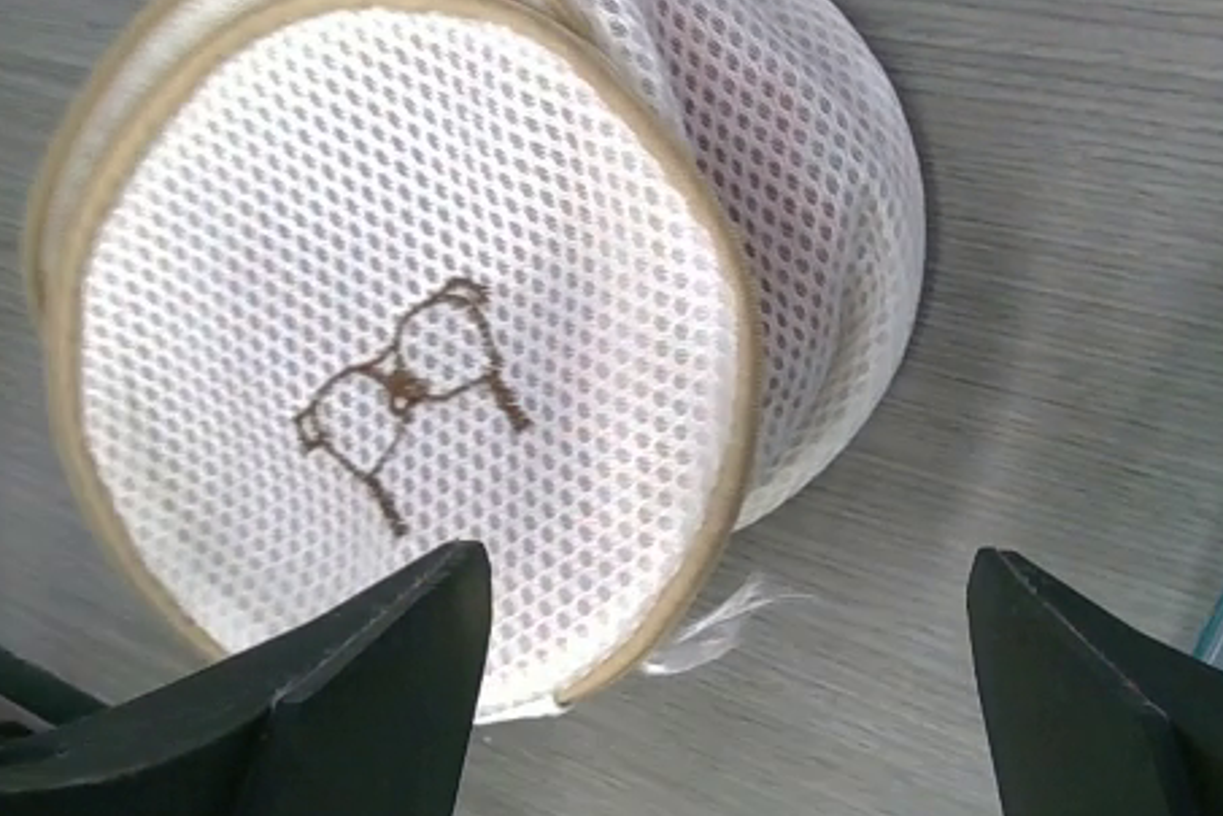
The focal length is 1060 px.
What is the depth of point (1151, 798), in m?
0.08
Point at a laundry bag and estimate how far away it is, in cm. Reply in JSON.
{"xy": [498, 233], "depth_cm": 20.9}
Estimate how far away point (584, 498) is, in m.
0.21
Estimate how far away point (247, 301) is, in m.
0.22
